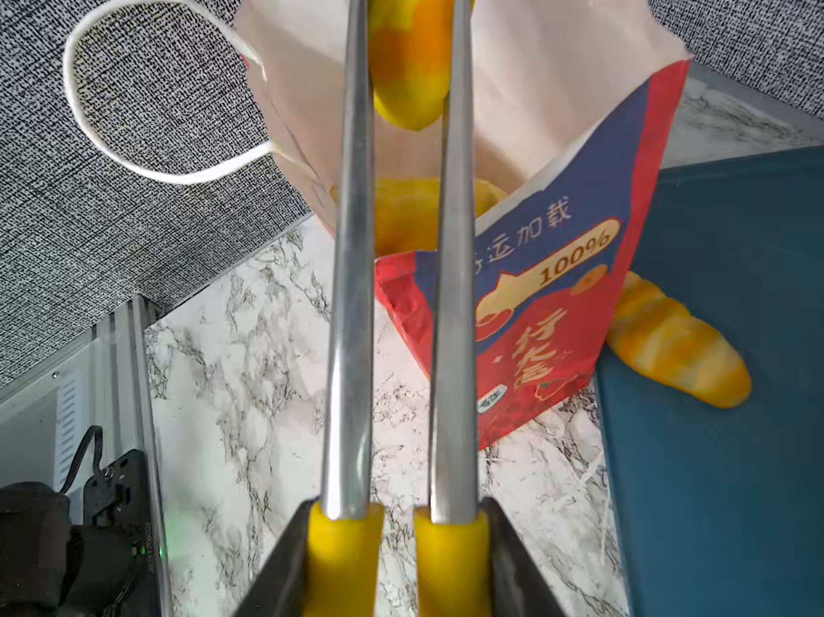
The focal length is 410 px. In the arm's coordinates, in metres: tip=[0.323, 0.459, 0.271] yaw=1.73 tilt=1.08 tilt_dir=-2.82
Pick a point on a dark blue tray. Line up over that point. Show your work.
Dark blue tray: at (805, 509)
Where the gripper would land: (401, 525)
Error right in the image ~ 0.194 m
Error up in the image ~ 0.031 m
Image right, in the arm's axes = (cos(yaw), sin(yaw)) = (cos(1.73), sin(1.73)) = (-0.159, 0.987)
Image up, in the arm's axes = (-sin(yaw), cos(yaw)) = (-0.987, -0.159)
Move = error right * image right + error up * image up = 0.194 * (-0.159, 0.987) + 0.031 * (-0.987, -0.159) = (-0.061, 0.187) m
Target = tip + move = (0.323, 0.459) + (-0.061, 0.187) = (0.262, 0.646) m
Distance to move = sqrt((-0.061)**2 + 0.187**2) = 0.197 m
Lined up before the move (within 0.02 m)? 0.197 >= 0.02, so no
